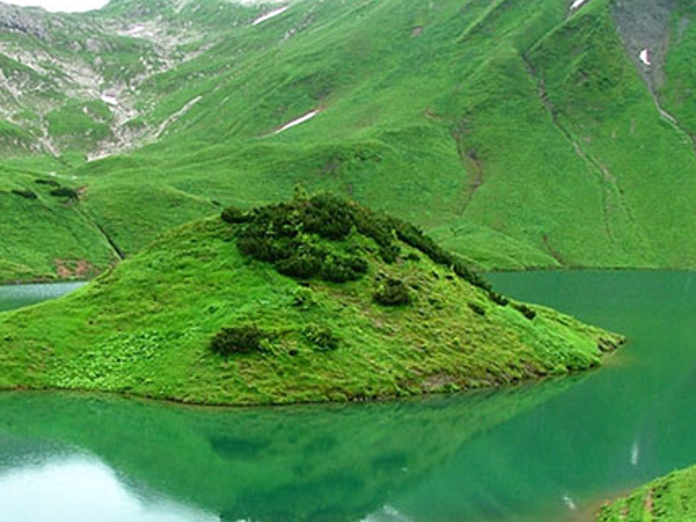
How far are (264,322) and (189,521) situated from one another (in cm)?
3003

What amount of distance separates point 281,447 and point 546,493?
57.9 ft

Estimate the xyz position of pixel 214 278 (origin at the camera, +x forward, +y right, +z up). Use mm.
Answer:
(76371, -13044, -1724)

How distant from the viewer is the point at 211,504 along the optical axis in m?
42.8

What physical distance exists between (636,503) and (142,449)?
3059 centimetres

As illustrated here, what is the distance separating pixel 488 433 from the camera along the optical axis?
58.3 metres

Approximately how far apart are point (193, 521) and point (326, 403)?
2415 centimetres

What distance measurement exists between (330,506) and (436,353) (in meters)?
30.8

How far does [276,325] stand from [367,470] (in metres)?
22.1

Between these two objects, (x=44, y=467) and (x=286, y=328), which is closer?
(x=44, y=467)

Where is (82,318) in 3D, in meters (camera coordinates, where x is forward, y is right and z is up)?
(73.65, -25.18, -5.53)

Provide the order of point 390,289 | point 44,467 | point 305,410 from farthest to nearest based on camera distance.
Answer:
point 390,289
point 305,410
point 44,467

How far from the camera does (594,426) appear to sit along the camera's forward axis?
198ft

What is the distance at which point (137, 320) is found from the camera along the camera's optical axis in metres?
72.4

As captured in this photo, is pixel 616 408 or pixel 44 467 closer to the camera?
pixel 44 467

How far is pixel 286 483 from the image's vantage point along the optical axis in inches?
1851

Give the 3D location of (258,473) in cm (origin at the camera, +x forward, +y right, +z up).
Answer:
(4830, -555, -1314)

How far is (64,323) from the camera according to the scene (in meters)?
72.6

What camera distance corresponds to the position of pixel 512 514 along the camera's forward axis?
42107mm

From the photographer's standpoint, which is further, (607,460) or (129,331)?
(129,331)

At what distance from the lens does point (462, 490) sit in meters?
46.4

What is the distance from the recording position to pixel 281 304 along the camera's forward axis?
71.3 m

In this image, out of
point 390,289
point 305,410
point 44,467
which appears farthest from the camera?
point 390,289
